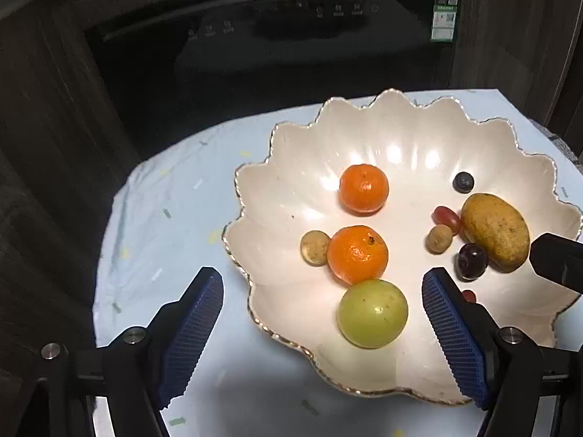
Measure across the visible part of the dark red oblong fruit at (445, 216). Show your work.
True size ≈ 2.8 cm
Edges: (433, 210), (461, 226)
Size in the image = √((461 - 433)² + (226 - 210)²) = 32 px
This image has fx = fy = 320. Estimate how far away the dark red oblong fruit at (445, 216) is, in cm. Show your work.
Depth = focal length × true size / size in the image = 320 × 2.8 / 32 = 28.0 cm
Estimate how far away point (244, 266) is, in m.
0.20
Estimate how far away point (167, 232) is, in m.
0.29
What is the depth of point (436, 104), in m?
0.31
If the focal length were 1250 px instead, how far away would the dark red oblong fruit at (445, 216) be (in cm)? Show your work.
Depth = focal length × true size / size in the image = 1250 × 2.8 / 32 = 109.4 cm
